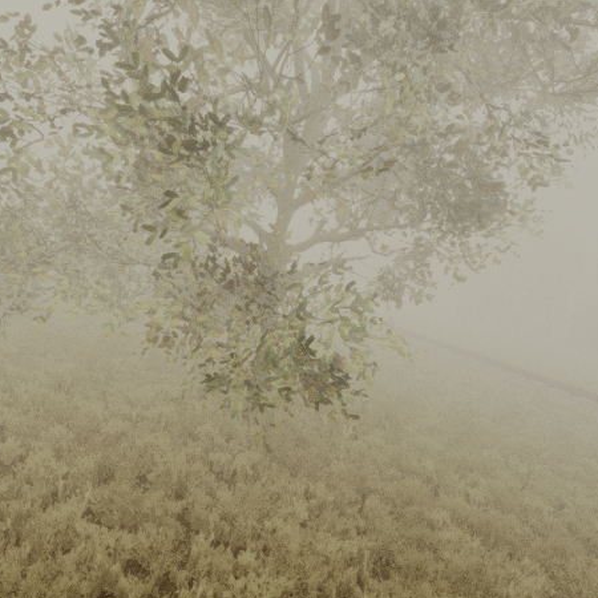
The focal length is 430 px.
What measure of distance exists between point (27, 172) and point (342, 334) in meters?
6.94

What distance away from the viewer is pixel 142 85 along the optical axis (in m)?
4.07

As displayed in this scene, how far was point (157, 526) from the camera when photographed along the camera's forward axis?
5.50m

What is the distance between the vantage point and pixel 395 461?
962 cm

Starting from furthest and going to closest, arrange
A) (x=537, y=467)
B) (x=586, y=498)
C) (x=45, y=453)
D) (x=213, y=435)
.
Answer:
1. (x=537, y=467)
2. (x=586, y=498)
3. (x=213, y=435)
4. (x=45, y=453)

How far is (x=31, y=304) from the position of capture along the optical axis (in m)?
14.6

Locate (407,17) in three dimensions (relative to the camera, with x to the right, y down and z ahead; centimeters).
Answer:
(138, -364, 583)

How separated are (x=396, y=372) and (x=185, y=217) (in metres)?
15.6

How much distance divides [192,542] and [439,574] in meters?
3.23

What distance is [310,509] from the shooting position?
656cm

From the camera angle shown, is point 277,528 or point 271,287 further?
point 271,287

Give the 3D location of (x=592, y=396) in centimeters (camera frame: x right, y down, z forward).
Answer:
(1420, 485, 2175)

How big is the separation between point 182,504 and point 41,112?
5.32 metres

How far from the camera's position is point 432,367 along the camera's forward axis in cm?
2211

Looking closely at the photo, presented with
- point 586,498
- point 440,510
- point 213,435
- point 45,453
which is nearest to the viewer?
point 45,453

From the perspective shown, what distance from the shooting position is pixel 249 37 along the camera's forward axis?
7670 mm

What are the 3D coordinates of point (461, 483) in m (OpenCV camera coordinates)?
(3.33, 3.84, 8.93)

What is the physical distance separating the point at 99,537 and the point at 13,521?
130 centimetres

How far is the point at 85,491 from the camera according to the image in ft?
18.8

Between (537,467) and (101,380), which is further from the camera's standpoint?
(537,467)

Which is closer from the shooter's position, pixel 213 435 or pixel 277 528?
pixel 277 528
